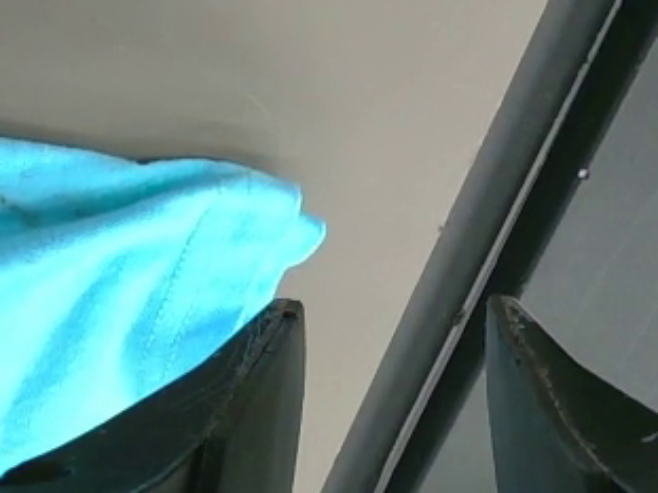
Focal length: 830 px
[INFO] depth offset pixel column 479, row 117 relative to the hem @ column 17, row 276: 41 millimeters
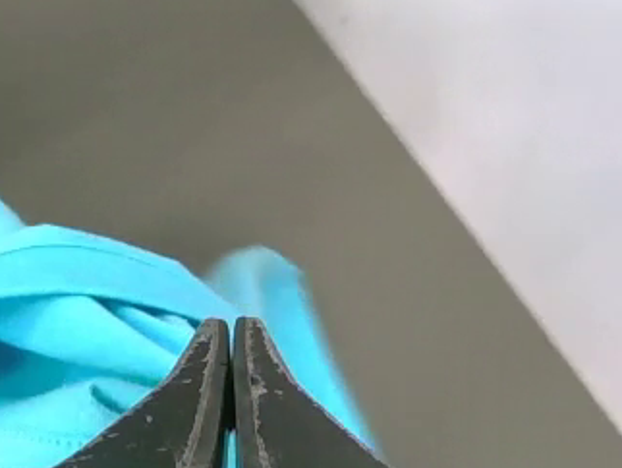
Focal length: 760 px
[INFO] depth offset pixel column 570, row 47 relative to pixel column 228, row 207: -111 millimeters
